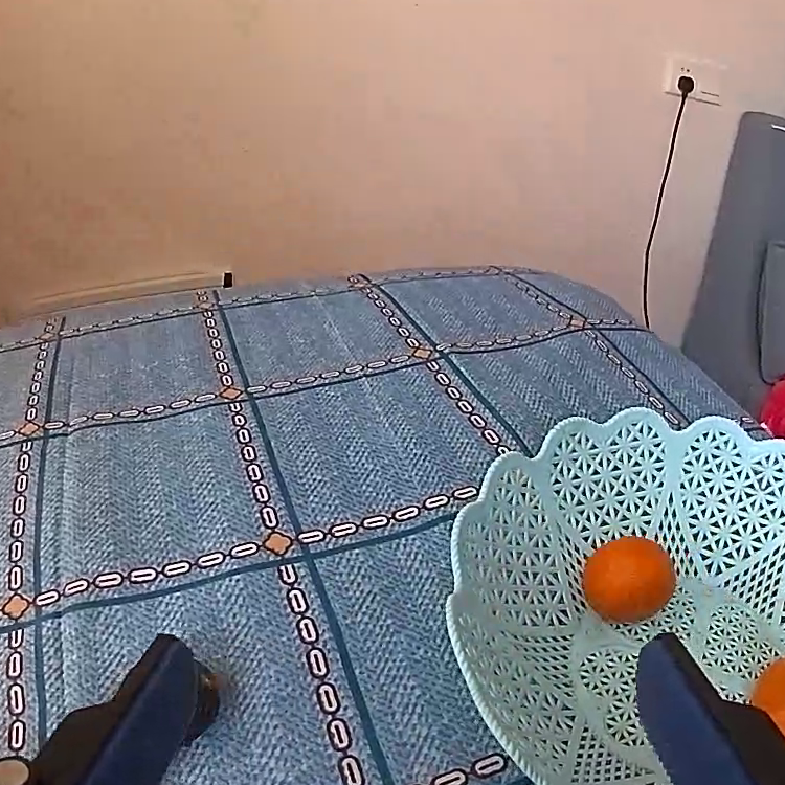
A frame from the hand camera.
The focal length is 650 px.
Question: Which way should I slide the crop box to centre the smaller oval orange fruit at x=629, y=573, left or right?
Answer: right

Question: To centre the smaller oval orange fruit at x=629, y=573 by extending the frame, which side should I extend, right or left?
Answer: right

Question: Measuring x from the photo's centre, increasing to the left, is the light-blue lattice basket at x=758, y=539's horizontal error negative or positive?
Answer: negative

